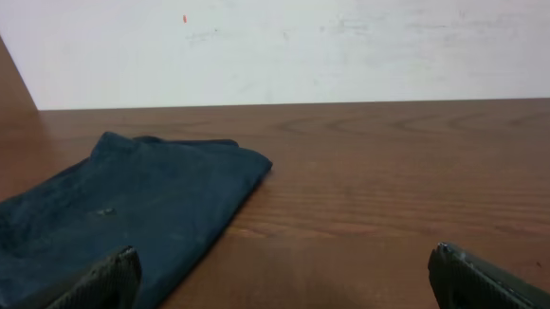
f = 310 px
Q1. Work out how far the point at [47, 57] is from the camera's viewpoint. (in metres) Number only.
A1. 0.61

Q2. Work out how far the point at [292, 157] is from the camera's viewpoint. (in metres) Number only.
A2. 0.45

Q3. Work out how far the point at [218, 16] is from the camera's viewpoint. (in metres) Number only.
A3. 0.54

